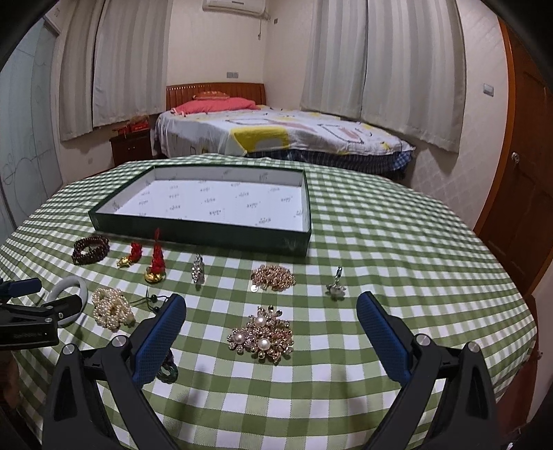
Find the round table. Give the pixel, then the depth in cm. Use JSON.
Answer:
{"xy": [415, 242], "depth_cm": 27.5}

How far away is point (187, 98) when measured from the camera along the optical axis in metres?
2.019

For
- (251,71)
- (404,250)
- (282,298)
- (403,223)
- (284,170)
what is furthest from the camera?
(251,71)

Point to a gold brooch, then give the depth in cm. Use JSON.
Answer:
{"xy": [273, 277], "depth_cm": 20.7}

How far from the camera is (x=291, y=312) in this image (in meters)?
0.179

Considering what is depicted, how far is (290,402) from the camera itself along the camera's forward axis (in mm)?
111

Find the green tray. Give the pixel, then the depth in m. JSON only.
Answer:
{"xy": [207, 230], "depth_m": 0.230}

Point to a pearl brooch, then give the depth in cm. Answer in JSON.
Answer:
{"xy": [263, 334], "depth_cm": 15.1}

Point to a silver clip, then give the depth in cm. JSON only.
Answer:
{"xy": [198, 270], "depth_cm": 20.0}

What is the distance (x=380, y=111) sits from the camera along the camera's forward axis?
133.1cm

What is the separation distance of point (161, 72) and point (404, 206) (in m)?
2.642

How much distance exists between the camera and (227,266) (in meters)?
0.222

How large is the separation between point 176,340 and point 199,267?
0.079 m

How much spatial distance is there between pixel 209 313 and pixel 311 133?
792 mm

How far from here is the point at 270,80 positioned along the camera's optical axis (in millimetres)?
2353

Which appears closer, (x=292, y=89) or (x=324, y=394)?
(x=324, y=394)

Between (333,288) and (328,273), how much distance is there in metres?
0.029

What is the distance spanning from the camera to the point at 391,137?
48.69 inches

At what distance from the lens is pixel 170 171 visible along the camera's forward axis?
40.9 centimetres

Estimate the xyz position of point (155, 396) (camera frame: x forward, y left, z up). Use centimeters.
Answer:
(10.4, 8.3, -11.5)

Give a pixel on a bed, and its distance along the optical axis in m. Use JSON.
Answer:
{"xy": [277, 138], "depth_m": 0.686}

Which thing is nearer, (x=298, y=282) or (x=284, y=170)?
(x=298, y=282)

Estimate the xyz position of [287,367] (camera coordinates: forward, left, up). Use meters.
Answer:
(0.136, -0.013, -0.096)
